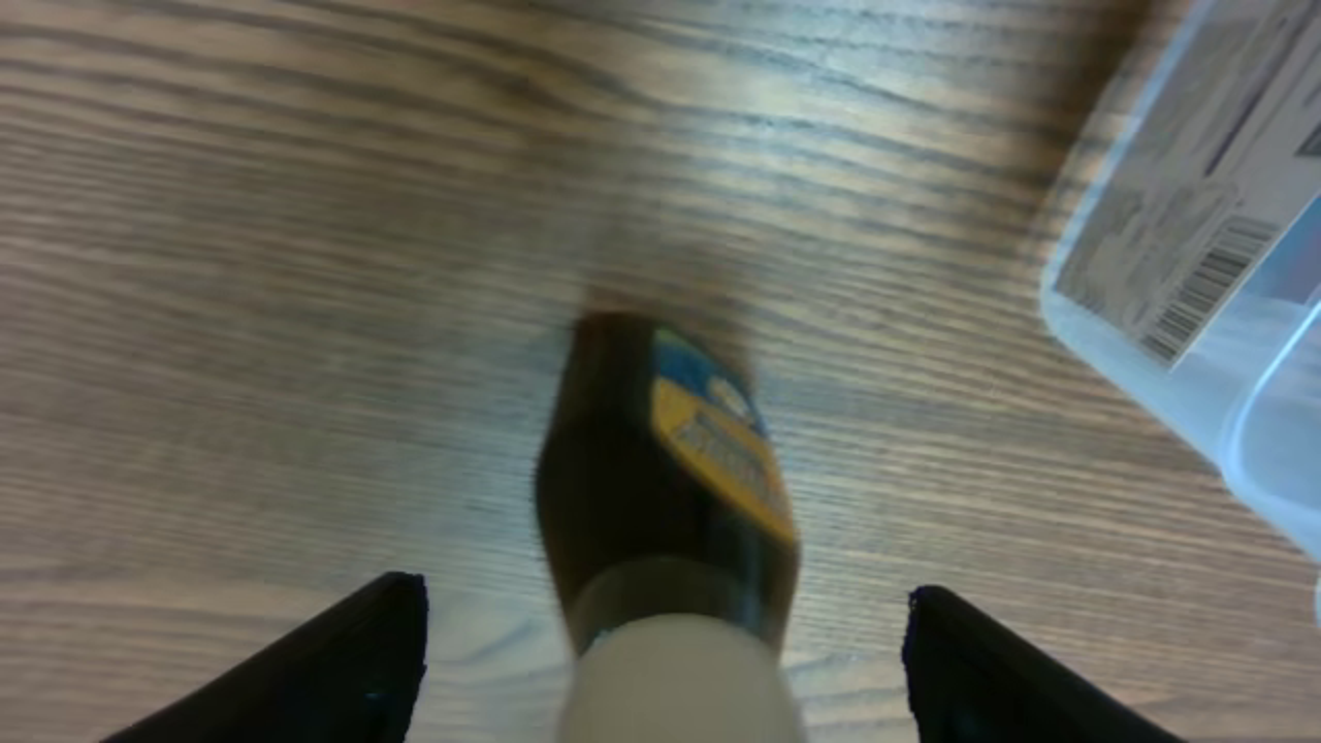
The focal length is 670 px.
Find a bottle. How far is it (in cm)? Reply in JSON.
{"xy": [663, 504], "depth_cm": 9.7}
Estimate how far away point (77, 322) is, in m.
0.159
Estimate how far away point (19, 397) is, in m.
0.167
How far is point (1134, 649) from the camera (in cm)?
21.0
